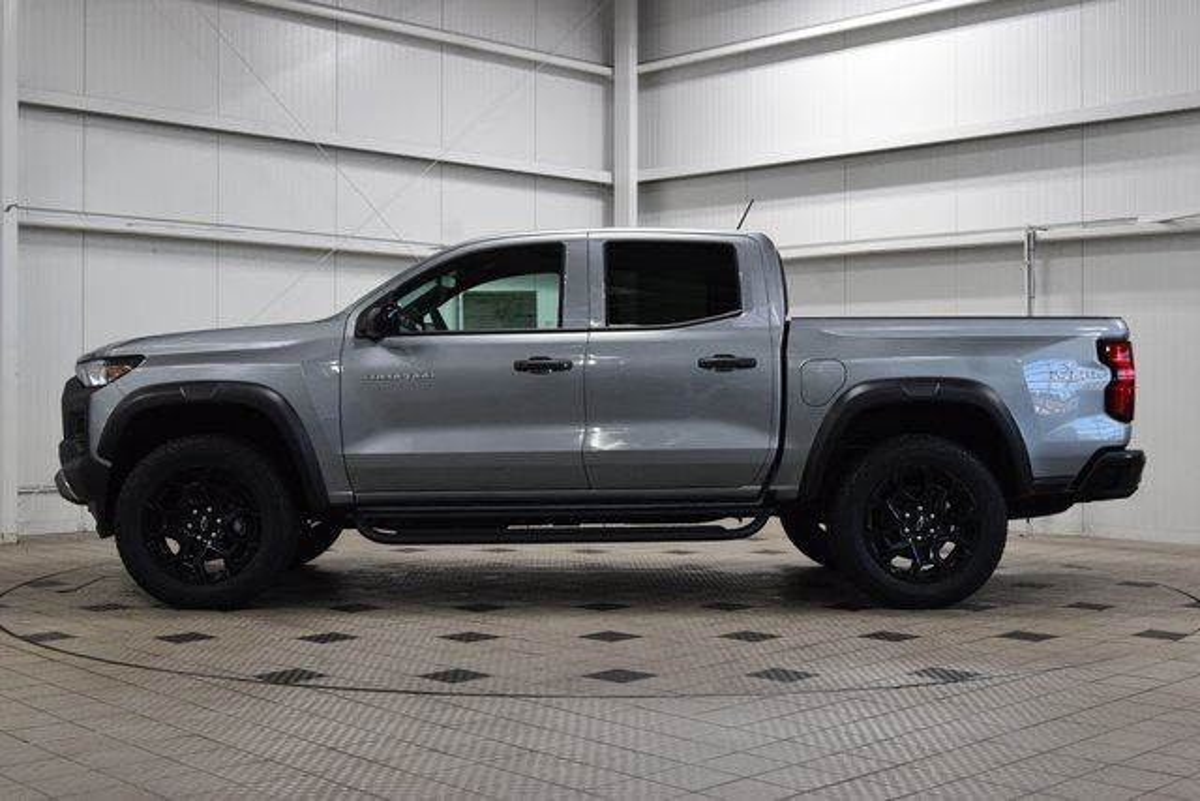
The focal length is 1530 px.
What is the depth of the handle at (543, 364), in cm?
716.5
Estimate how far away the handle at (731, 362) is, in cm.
718.5
